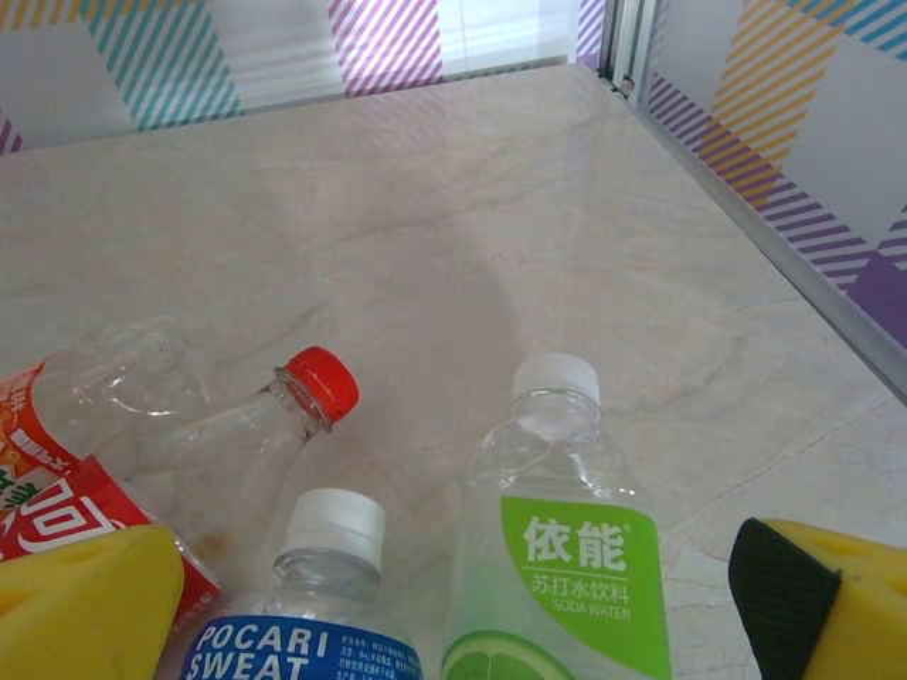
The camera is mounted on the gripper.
<question>Which way should the wrist shift in the image, right or left, to go from hovering above the green-labelled soda bottle seen at column 567, row 554 to hovering above the Pocari Sweat bottle seen at column 320, row 597?</question>
<answer>left</answer>
<question>Claim one: the Pocari Sweat bottle seen at column 320, row 597 sits left of the green-labelled soda bottle seen at column 567, row 554. Claim two: the Pocari Sweat bottle seen at column 320, row 597 sits right of the green-labelled soda bottle seen at column 567, row 554. Which claim is false, the second claim or the first claim?</question>
<answer>the second claim</answer>
